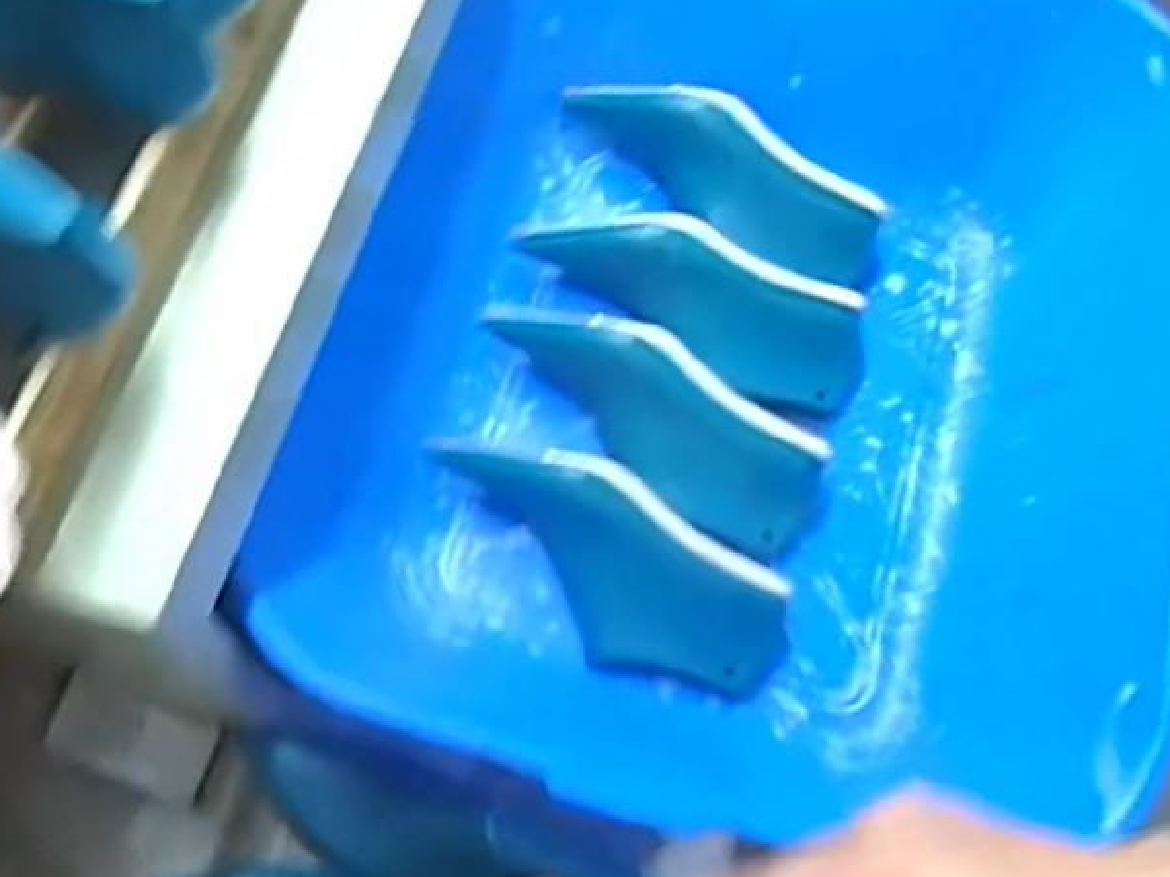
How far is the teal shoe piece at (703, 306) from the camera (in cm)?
81.8
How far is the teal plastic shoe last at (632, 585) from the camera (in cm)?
74.1
